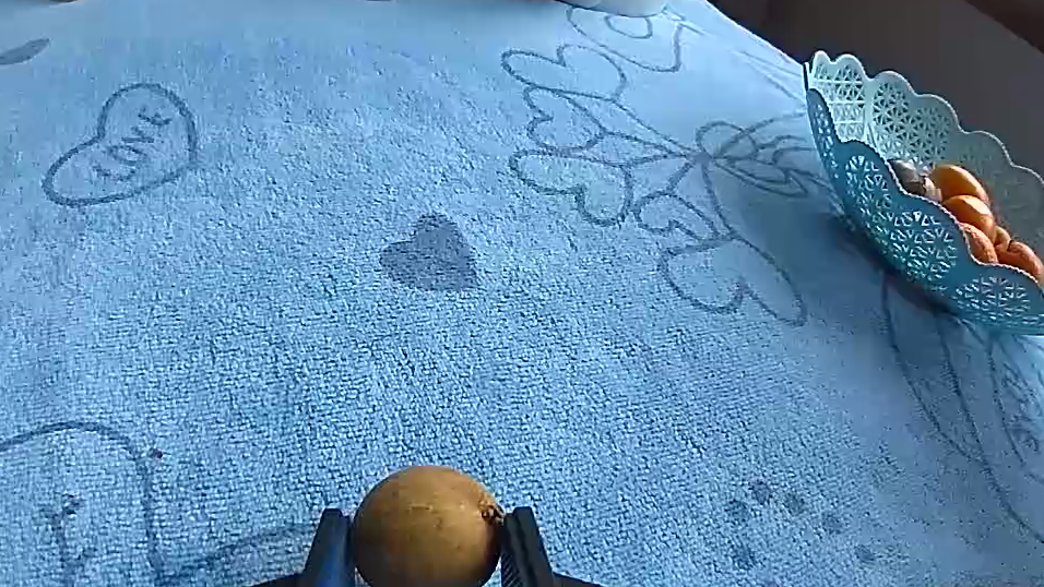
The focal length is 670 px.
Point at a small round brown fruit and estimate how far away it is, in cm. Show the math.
Position in the image: (427, 532)
Edge pixels: (352, 536), (498, 536)
Size in the image = 498 - 352 = 146 px
Actual size ~ 2.6 cm
Distance = focal length * actual size / size in the image = 670 * 2.6 / 146 = 11.9 cm
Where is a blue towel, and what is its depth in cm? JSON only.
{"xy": [214, 290], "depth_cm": 18.7}
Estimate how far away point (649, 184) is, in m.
0.261
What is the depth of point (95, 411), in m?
0.152
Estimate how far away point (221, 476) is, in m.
0.148
